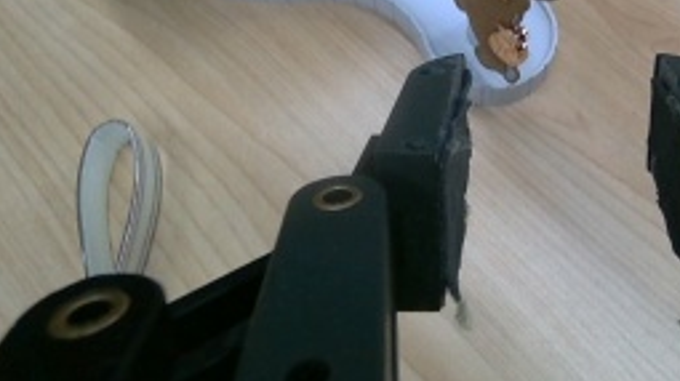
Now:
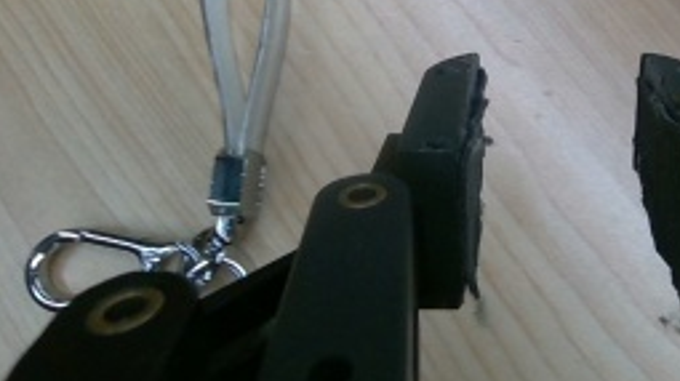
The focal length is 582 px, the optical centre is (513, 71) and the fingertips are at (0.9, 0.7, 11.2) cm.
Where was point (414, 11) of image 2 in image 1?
[266, 188]
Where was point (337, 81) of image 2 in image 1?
[199, 256]
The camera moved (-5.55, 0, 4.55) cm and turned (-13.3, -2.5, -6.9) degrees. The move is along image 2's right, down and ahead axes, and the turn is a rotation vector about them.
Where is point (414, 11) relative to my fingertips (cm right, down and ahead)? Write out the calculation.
Match in image 1: (266, 188)
Lens distortion: small
Corrected for the turn = (266, 188) rotated by (13.3, 2.5, 6.9) degrees = (295, 23)
Shift in x = 295 − 414 = -119 px
Pixels from centre = 295 − 513 = -218 px
Depth = (focal length × move right − pixels from centre × move ahead) / shift = (582 × (-5.55) − (-218) × 4.55) / (-119) = (-3230.1 − (-991.9)) / (-119) = -2238.2 / (-119) = 18.8 cm
Right of the camera = (x − centre x) × depth / focal length = (414 − 513) × 18.8 / 582 = -3.2 cm
Down from the camera = (y − centre y) × depth / focal length = (11 − 71) × 18.8 / 582 = -1.9 cm
Offset = (right, down, depth) − fingertips = (-3.2, -1.9, 18.8) − (0.9, 0.7, 11.2) = (-4.1, -2.6, 7.6) cm
Would the fingertips close on that exact spot? no
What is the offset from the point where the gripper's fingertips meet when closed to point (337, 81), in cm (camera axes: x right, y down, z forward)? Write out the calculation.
Match in image 1: (199, 256)
Lens distortion: small
Corrected for the turn = (199, 256) rotated by (13.3, 2.5, 6.9) degrees = (231, 78)
Shift in x = 231 − 337 = -106 px
Pixels from centre = 231 − 513 = -282 px
Depth = (focal length × move right − pixels from centre × move ahead) / shift = (582 × (-5.55) − (-282) × 4.55) / (-106) = (-3230.1 − (-1283.1)) / (-106) = -1947 / (-106) = 18.4 cm
Right of the camera = (x − centre x) × depth / focal length = (337 − 513) × 18.4 / 582 = -5.6 cm
Down from the camera = (y − centre y) × depth / focal length = (81 − 71) × 18.4 / 582 = 0.3 cm
Offset = (right, down, depth) − fingertips = (-5.6, 0.3, 18.4) − (0.9, 0.7, 11.2) = (-6.5, -0.4, 7.2) cm
Would the fingertips close on that exact spot? no
